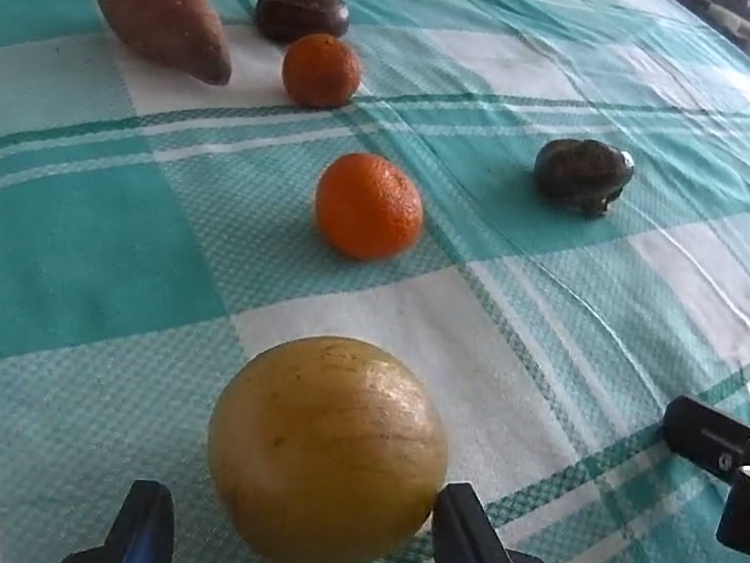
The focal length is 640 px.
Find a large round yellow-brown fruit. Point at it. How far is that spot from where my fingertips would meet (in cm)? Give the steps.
Where the fingertips would meet: at (293, 499), depth ≈ 13.1 cm
Large round yellow-brown fruit: at (327, 453), depth ≈ 10.1 cm
Ahead = object depth - fingertip depth = 10.1 - 13.1 = -3.0 cm
Right of the fingertips ≈ 0.5 cm
Down from the fingertips ≈ -1.6 cm
Total distance = √(ahead² + right² + down²) = √((-3.0)² + 0.5² + (-1.6)²) = 3.4 cm
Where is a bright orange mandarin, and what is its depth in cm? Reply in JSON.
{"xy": [368, 206], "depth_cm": 18.5}
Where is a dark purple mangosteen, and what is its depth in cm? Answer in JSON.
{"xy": [301, 9], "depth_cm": 27.1}
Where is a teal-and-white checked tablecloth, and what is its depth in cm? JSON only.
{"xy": [56, 270], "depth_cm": 17.4}
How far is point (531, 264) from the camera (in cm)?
21.8
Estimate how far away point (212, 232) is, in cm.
19.5
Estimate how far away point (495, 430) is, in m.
0.17
